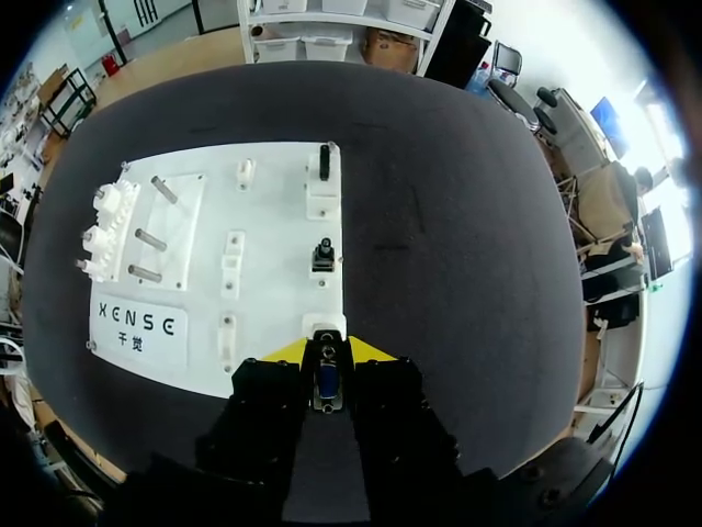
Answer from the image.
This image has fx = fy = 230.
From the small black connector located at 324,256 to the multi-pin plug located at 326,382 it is 3.7 inches.
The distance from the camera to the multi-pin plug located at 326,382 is 3.6 inches.
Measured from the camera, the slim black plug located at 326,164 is 6.9 inches away.
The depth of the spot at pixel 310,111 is 10.0 inches.
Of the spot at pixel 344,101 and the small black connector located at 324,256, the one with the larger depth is the spot at pixel 344,101.
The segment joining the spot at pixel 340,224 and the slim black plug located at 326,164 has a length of 2.2 inches.
